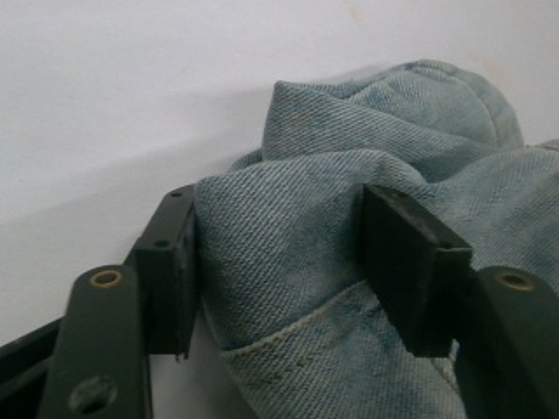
Depth of the jeans @ (x=285, y=243) from the viewer? Answer: The jeans @ (x=285, y=243) has a depth from the camera of 3.2 in.
distance from camera to the surface at (x=156, y=280)? Answer: The distance from the camera to the surface at (x=156, y=280) is 2.6 in.
So how far is the surface at (x=435, y=370) from the jeans @ (x=285, y=243)? Answer: distance from the surface at (x=435, y=370) to the jeans @ (x=285, y=243) is roughly 1.8 in
How far into the scene is the surface at (x=516, y=124), counting from the camera? Answer: The surface at (x=516, y=124) lies at roughly 6.3 in from the camera.
Measure the surface at (x=27, y=25) to the surface at (x=34, y=362), straight line. Answer: Measured point to point, the surface at (x=27, y=25) and the surface at (x=34, y=362) are 3.8 in apart.
